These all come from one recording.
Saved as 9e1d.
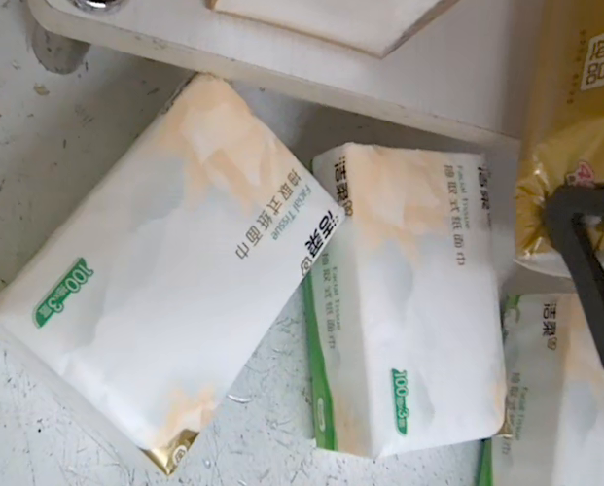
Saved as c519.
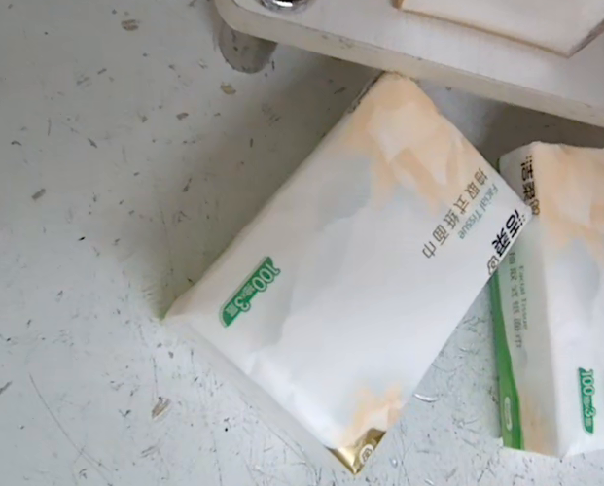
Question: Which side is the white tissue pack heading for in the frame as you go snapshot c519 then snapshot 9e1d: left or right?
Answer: Left

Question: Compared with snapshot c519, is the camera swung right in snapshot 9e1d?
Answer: Yes

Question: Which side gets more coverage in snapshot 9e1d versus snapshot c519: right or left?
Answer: Right

